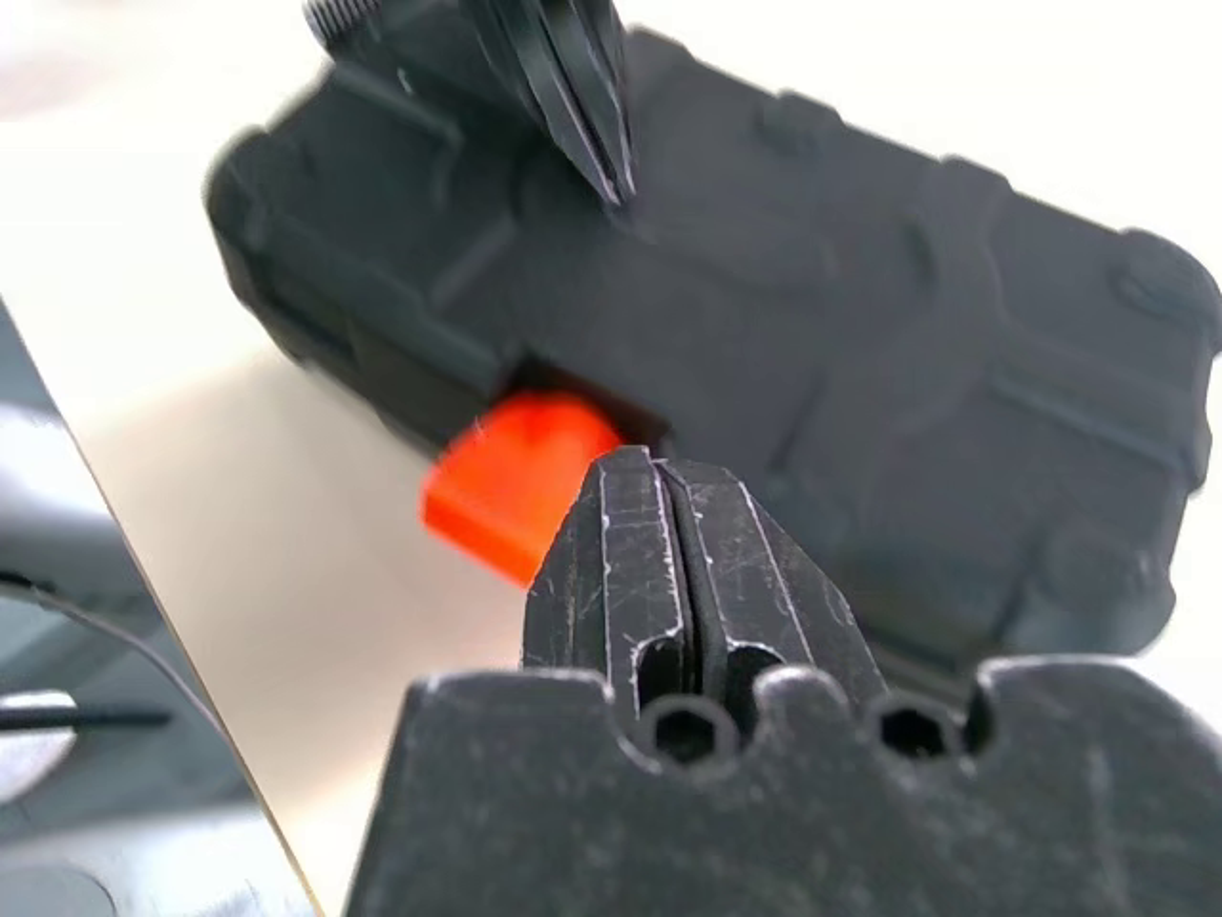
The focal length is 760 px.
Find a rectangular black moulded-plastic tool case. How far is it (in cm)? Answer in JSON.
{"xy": [944, 371], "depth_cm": 15.7}
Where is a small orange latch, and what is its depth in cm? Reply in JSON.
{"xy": [503, 488], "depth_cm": 14.0}
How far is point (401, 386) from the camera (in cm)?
17.8
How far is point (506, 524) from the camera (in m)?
0.14
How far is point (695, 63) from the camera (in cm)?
20.8
